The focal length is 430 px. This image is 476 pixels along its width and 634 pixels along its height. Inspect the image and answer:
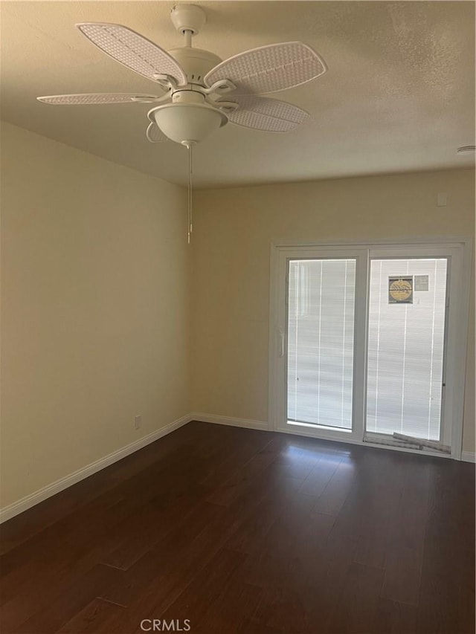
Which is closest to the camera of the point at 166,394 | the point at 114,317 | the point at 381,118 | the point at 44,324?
the point at 381,118

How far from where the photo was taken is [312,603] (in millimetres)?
2213

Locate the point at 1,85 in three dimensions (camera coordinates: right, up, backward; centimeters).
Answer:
(-123, 121, -225)

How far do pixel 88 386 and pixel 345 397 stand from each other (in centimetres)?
250

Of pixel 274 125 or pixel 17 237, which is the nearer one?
pixel 274 125

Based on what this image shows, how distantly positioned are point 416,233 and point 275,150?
1640 mm

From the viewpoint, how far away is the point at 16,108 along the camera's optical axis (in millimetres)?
2570

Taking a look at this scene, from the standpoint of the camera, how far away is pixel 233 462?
155 inches

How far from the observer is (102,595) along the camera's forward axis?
2.27m

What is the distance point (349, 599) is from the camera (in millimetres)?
2248

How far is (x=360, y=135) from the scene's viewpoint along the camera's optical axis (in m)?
2.95

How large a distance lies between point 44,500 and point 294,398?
2.55 meters

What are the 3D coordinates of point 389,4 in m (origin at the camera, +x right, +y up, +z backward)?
(0.54, 1.12, -1.54)

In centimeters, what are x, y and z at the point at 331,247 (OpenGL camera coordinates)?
(95, 71, -439)

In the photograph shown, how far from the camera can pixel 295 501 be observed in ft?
10.7

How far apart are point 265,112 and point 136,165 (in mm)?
2351

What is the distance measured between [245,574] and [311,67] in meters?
2.48

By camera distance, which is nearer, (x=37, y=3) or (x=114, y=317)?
(x=37, y=3)

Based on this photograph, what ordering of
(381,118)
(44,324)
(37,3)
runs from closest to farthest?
(37,3), (381,118), (44,324)

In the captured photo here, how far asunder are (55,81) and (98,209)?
1462 millimetres

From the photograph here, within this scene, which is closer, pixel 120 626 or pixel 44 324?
pixel 120 626

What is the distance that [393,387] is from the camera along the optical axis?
4242mm

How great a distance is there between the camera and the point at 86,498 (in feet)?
10.7
